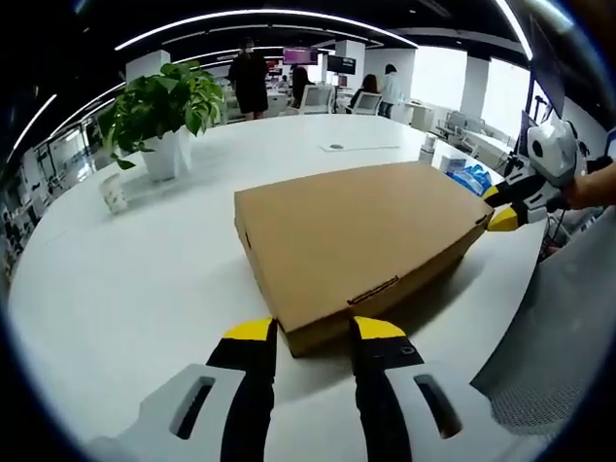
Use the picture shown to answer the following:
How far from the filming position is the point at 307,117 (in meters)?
0.968

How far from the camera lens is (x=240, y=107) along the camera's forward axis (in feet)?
7.691

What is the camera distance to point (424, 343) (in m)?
0.168

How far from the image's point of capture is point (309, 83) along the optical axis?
2259 mm

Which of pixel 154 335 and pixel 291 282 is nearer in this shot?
pixel 291 282

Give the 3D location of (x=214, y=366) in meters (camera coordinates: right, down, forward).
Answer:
(-0.037, 0.053, 0.062)

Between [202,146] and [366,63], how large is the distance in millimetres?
7271

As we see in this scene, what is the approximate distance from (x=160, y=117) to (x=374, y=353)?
511mm

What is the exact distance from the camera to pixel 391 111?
3.263m

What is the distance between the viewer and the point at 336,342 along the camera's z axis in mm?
179

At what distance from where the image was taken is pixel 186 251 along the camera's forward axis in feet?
0.861

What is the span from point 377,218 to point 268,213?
0.300 ft

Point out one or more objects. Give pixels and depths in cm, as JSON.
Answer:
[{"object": "round white table", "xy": [143, 289], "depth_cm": 20.7}]

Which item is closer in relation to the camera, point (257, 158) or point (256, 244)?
point (256, 244)

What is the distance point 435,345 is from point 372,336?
150mm

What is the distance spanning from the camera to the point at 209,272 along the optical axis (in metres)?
0.238

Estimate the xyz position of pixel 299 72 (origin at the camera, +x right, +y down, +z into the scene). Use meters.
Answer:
(-0.134, -2.154, 2.188)

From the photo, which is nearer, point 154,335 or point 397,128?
point 154,335
